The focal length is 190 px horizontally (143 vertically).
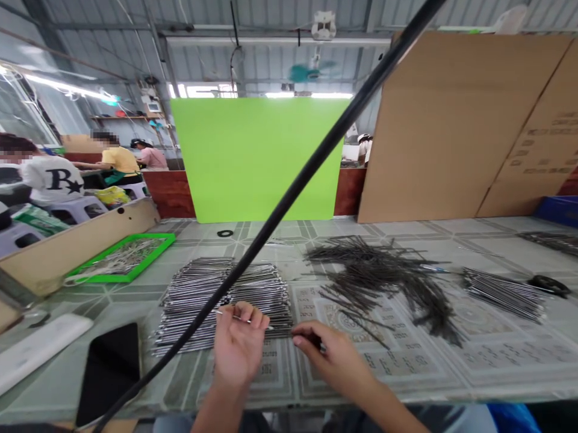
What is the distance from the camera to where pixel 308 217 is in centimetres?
88.4

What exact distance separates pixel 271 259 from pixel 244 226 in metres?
0.300

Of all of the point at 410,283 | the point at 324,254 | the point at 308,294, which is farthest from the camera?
the point at 324,254

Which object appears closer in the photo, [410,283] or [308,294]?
[308,294]

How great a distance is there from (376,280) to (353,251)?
0.440 feet

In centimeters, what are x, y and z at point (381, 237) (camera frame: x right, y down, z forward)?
(35.6, 11.0, 75.1)

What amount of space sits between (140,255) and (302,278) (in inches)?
19.89

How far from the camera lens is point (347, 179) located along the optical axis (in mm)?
845

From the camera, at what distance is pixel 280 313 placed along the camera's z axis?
379 mm

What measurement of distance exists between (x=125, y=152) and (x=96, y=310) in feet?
9.477

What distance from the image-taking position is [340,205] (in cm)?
90.5

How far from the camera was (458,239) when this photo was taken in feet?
2.481

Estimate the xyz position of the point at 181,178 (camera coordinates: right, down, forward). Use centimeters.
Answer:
(-43.1, -20.3, 73.1)

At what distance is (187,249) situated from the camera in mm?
628

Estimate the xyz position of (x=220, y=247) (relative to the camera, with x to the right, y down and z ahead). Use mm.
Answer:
(-239, 142, 640)

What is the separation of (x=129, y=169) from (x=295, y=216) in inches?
118.40

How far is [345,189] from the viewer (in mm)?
866

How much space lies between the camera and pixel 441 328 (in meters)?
0.377

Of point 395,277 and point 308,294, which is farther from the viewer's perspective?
point 395,277

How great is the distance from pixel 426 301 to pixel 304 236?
410 mm

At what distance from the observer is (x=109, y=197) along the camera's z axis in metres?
2.194

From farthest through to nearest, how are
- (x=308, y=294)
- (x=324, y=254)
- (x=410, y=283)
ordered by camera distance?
1. (x=324, y=254)
2. (x=410, y=283)
3. (x=308, y=294)
